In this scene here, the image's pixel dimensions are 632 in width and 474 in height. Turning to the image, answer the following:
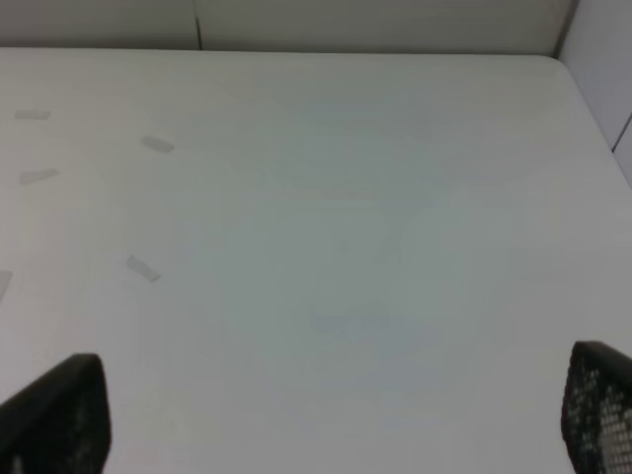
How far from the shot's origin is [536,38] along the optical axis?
691 mm

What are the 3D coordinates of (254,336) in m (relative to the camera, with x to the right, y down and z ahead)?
(-0.046, 0.071, 0.431)

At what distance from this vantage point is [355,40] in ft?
2.238

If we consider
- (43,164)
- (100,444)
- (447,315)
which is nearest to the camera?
(100,444)

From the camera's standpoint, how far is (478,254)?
1.625 feet

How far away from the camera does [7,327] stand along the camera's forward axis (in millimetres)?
424

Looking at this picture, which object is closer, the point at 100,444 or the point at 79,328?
the point at 100,444

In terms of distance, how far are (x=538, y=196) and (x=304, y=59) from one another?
29.3cm

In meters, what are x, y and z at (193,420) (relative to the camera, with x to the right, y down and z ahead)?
(-0.080, 0.117, 0.388)

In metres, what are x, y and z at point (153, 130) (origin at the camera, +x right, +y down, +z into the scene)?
(-0.156, -0.101, 0.572)

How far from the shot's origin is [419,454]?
0.382m

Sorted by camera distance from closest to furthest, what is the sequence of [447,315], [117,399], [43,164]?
[117,399] → [447,315] → [43,164]

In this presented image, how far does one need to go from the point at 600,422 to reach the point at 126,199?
1.524ft

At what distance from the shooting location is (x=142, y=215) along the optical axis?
1.642 ft

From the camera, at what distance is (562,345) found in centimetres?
44.2

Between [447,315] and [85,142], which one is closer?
[447,315]

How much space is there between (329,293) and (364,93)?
0.264 metres

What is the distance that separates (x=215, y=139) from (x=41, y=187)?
0.156m

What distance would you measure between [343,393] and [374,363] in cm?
3.2

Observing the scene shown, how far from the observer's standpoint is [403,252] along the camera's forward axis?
491 millimetres

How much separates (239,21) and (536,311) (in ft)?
1.420

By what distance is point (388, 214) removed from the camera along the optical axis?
0.518 m
